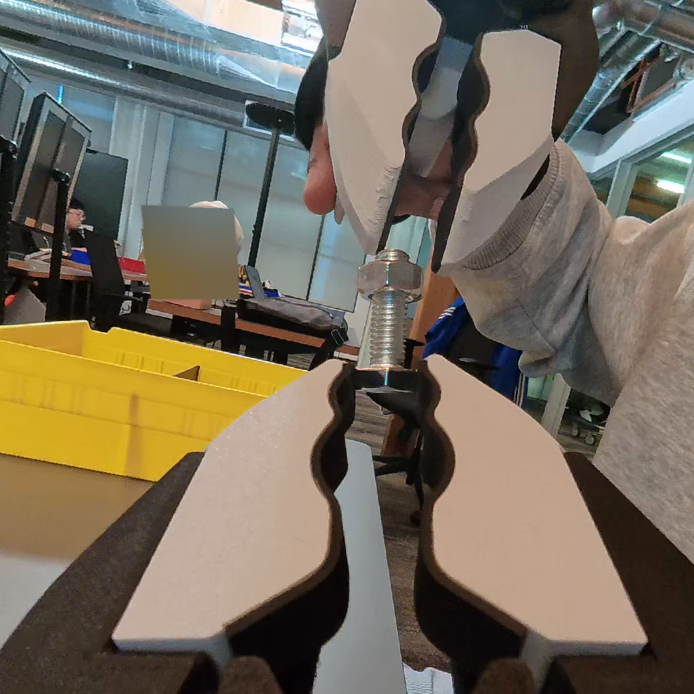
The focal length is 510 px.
**how far is point (490, 300) from point (323, 557) in real life
A. 303 mm
B. 558 mm**
A. 303 mm

**What's the distance to point (624, 126) from the camera position?
A. 3897 mm
B. 7927 mm
C. 1916 mm**
A. 3897 mm

**Which one's further back, point (491, 103) or point (323, 557)?
A. point (491, 103)
B. point (323, 557)**
A. point (491, 103)

**Kindly provide the distance between point (638, 633) and point (491, 103).
A. 240 mm
B. 144 mm**
B. 144 mm

**Need to know the nearer one: point (270, 390) or point (457, 602).
A. point (457, 602)
B. point (270, 390)**
A. point (457, 602)

